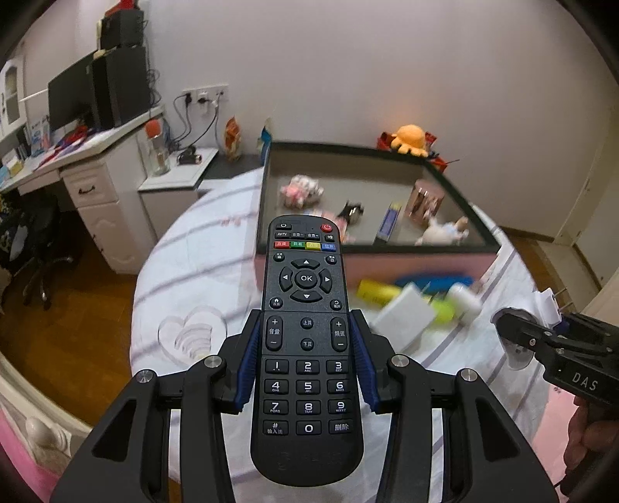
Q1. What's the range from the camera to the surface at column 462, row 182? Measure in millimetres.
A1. 1304 mm

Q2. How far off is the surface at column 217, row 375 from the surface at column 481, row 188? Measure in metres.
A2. 1.882 m

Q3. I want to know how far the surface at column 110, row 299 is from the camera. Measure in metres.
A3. 0.938 m

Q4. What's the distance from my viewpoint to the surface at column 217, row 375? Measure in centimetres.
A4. 6.9 cm

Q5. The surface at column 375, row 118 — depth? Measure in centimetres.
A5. 105.0 cm

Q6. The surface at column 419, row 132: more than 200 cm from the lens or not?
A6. Nope

